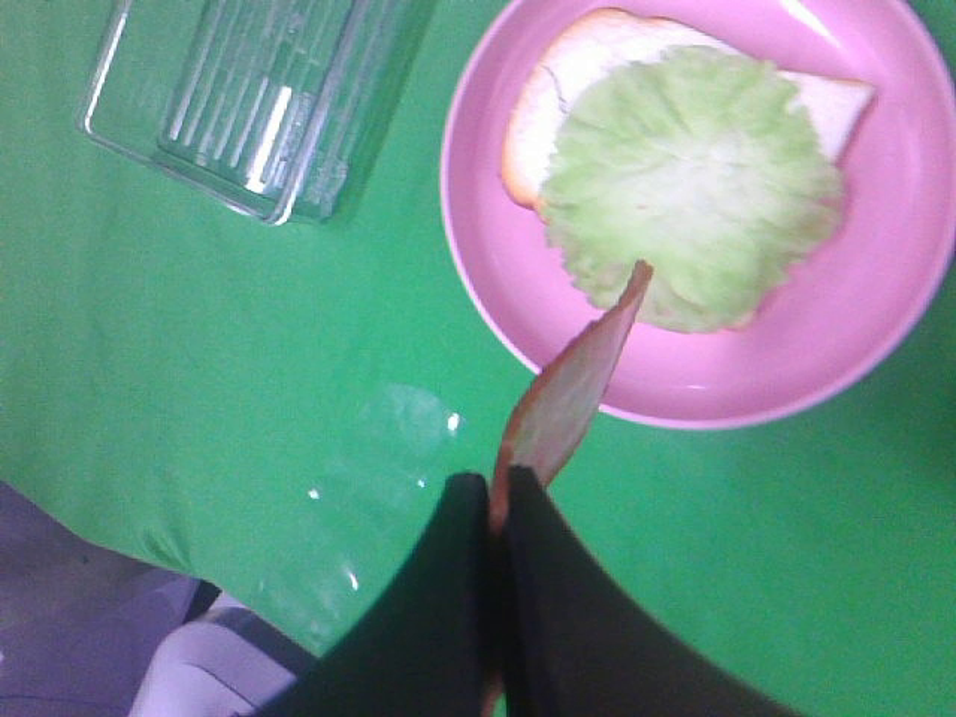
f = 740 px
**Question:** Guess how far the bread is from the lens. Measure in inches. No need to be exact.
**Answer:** 13 in

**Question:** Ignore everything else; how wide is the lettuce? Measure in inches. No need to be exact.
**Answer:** 5 in

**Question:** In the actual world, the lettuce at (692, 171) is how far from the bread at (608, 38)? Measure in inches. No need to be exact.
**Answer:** 3 in

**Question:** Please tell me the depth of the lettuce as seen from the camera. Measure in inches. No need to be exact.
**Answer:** 12 in

